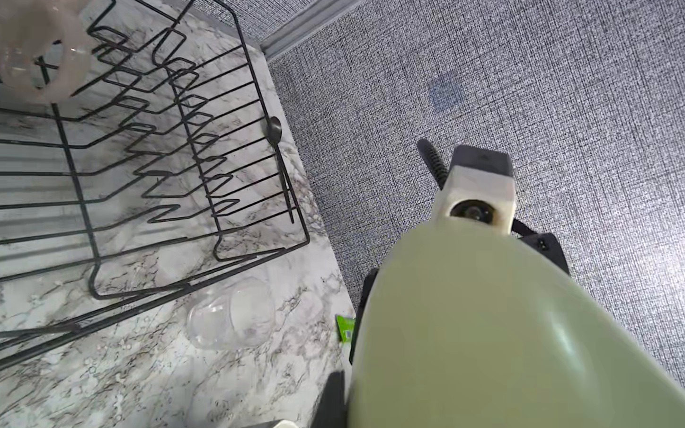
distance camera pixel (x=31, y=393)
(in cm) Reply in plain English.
The camera is separated from pixel (x=31, y=393) by 24.5 cm.
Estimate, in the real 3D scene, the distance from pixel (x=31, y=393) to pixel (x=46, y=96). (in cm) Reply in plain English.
Measured in 3D, the distance from pixel (x=31, y=393) to pixel (x=46, y=96) is 20.8 cm.
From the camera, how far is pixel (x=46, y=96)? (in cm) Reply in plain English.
Looking through the camera, pixel (x=46, y=96) is about 24.1 cm away.
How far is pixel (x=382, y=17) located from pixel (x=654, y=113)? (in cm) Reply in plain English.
Pixel (x=382, y=17) and pixel (x=654, y=113) are 54.4 cm apart.
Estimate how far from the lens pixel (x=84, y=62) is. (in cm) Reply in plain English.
The z-distance from the camera to pixel (x=84, y=62) is 23.2 cm.
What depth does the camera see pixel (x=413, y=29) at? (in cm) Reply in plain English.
The distance from the camera to pixel (x=413, y=29) is 67.2 cm.
